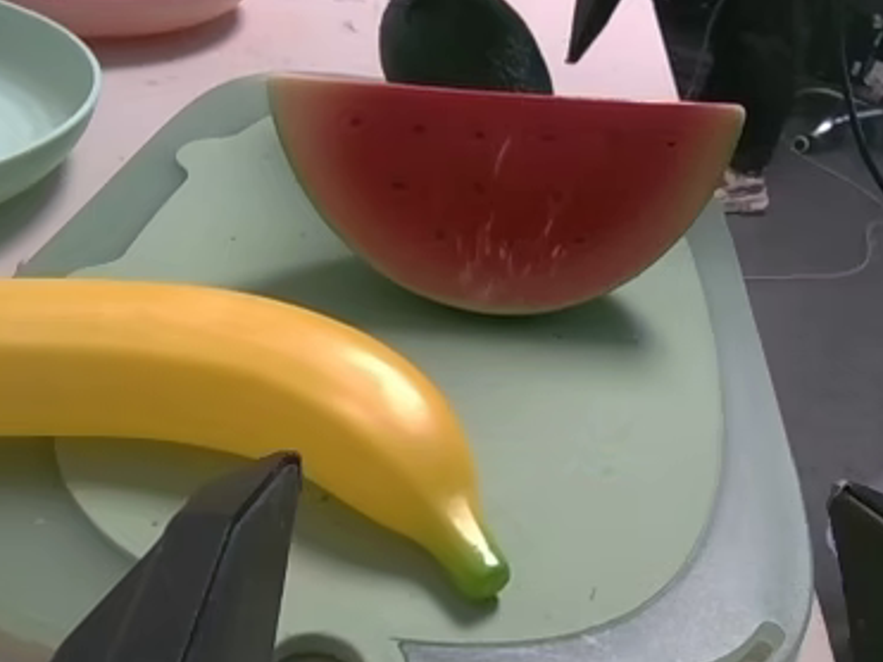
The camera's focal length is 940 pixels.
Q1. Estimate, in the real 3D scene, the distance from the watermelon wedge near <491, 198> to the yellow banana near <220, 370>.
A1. roughly 9.2 cm

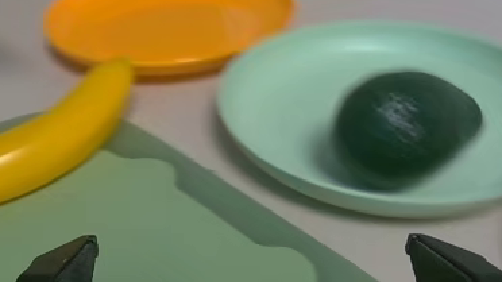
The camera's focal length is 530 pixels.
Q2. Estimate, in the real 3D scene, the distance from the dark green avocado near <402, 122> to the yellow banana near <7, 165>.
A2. roughly 18.9 cm

